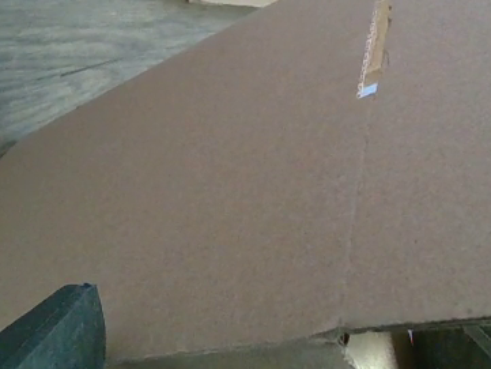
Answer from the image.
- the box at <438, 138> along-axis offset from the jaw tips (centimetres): 1.1
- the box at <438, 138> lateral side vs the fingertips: right
